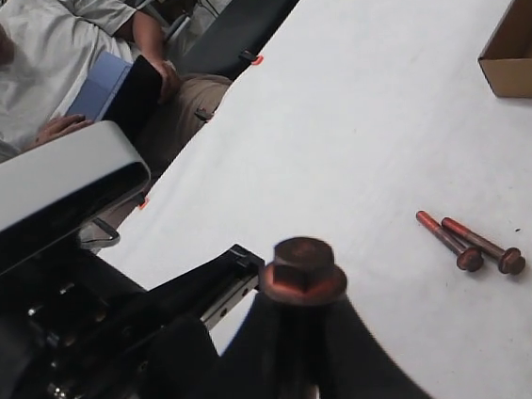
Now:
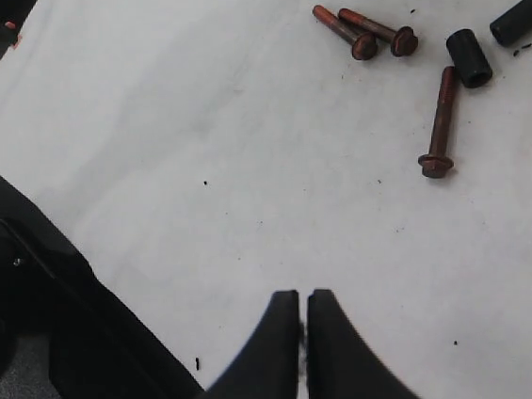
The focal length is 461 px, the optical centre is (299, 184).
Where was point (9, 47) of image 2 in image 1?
[136, 207]
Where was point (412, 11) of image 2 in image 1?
[517, 230]
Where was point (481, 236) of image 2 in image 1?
out of view
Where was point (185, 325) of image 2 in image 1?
out of view
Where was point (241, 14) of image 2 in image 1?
[346, 207]
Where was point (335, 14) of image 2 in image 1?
[439, 222]
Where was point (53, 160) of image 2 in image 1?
hidden
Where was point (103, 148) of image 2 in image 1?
hidden
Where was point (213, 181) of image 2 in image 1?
hidden
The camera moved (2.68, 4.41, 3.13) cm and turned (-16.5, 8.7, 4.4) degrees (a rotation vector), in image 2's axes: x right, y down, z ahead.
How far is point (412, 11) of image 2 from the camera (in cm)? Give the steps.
Same point in image 1: (517, 230)
Lens distortion: small
Corrected for the turn = (517, 230) rotated by (16.5, -8.7, -4.4) degrees = (437, 83)
Disparity in y = 83 - 11 = 72 px
Pixels from centre = 83 - 184 = -101 px
Depth = (focal length · move down - pixels from centre · move ahead) / disparity = (461 · 4.41 - (-101) · 3.13) / 72 = (2033.01 - (-316.13)) / 72 = 2349.14 / 72 = 32.6 cm
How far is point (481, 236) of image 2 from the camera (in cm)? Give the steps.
Same point in image 1: out of view, so can't triangulate
Estimated depth ≈ 26.8 cm
